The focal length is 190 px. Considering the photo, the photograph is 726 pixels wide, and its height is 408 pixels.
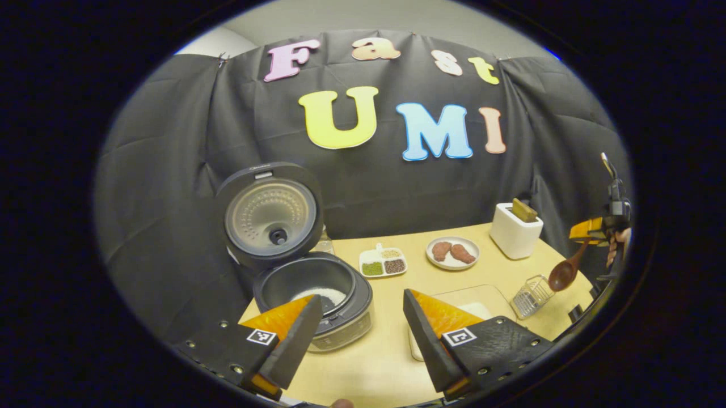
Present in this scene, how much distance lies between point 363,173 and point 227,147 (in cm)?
69.0

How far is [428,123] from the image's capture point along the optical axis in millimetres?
686

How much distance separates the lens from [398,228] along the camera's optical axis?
2.713 ft

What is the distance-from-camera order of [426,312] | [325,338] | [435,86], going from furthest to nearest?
[435,86]
[325,338]
[426,312]

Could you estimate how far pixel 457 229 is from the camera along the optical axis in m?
0.79

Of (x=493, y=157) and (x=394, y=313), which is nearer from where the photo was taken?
(x=394, y=313)

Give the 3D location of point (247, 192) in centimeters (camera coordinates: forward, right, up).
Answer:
(30.1, -22.9, 3.7)

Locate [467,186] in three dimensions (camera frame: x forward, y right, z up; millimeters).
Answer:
(780, 501, 131)

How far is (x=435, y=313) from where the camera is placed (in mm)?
96

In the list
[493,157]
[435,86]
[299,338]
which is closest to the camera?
[299,338]

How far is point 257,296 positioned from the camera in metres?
0.30

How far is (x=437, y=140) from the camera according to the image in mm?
710

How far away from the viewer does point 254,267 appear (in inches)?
14.29

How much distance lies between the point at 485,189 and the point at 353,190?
2.226 feet

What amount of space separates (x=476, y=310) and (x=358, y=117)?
870mm

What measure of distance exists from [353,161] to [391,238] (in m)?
0.42

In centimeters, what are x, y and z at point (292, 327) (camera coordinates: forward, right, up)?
(8.0, -4.3, -8.0)

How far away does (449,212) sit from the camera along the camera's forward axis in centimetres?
81.6

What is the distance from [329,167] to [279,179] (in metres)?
0.42

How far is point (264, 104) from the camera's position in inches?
24.17

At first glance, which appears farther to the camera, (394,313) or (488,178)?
(488,178)

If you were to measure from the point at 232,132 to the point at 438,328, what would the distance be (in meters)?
1.01

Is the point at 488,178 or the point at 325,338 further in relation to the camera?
the point at 488,178
